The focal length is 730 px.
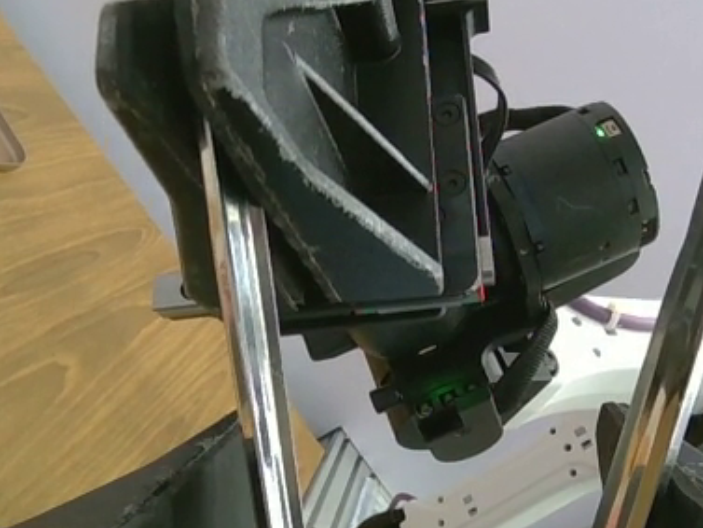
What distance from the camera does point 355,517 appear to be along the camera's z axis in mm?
824

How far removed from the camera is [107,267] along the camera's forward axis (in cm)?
71.3

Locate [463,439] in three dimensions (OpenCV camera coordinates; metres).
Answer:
(0.047, 0.074, 0.299)

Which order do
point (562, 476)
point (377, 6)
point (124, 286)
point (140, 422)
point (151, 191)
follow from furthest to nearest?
1. point (151, 191)
2. point (124, 286)
3. point (140, 422)
4. point (562, 476)
5. point (377, 6)

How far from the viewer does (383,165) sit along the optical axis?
0.482ft

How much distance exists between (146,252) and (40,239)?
0.146 metres

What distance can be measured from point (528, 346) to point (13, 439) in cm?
37.0

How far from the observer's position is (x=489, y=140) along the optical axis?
0.251 m

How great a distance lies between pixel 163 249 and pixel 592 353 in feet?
1.871

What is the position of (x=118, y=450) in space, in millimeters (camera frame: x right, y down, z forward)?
(-180, 146, 578)

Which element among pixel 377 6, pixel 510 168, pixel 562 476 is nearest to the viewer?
pixel 377 6

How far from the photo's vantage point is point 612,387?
39.1cm

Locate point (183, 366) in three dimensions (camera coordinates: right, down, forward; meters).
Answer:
(-0.161, 0.101, 0.723)

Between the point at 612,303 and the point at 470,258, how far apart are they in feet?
0.806

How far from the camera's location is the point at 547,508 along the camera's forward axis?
1.685ft

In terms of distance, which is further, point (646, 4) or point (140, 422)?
point (646, 4)

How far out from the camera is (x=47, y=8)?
85.3 cm

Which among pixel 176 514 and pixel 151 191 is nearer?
pixel 176 514

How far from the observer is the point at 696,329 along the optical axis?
9.5cm

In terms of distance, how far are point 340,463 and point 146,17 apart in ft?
2.686

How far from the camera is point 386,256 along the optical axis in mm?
132

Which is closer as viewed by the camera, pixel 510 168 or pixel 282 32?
pixel 282 32
